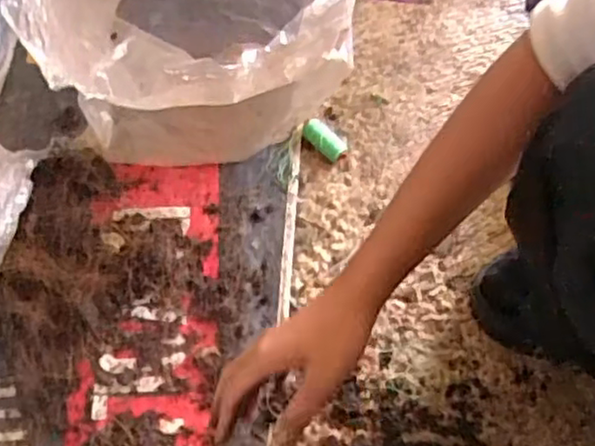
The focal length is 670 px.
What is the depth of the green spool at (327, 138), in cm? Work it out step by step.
Endpoints: (305, 123), (343, 155)
Real span ≈ 5.5 cm
Span in pixels = √((343 - 305)² + (155 - 123)²) = 50 px
Distance from the camera = focal length × real span / span in pixels = 670 × 5.5 / 50 = 73.7 cm
